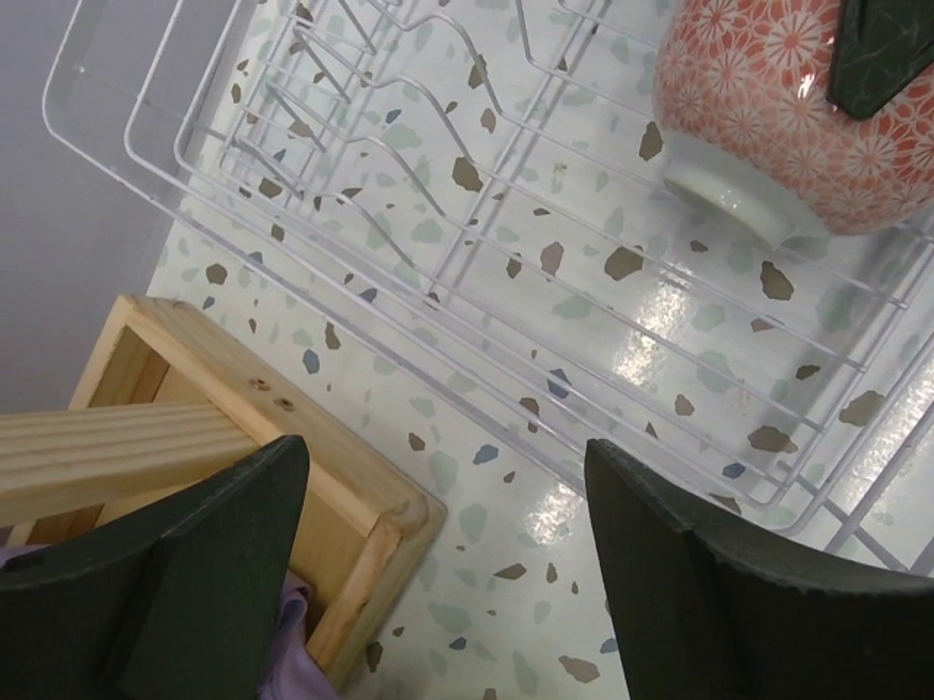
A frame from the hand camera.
* **lateral correction for the wooden tray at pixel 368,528:** Left: 4.5 centimetres.
* **required lateral move for the rack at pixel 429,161:** Left.
* **the purple cloth at pixel 296,678 L-R distance from jaws:** Left: 8.0 centimetres.
* **the rack forward distance from tips along the approach axis:** 22.4 centimetres.
* **the wooden tray approach depth from the fingertips:** 4.2 centimetres.
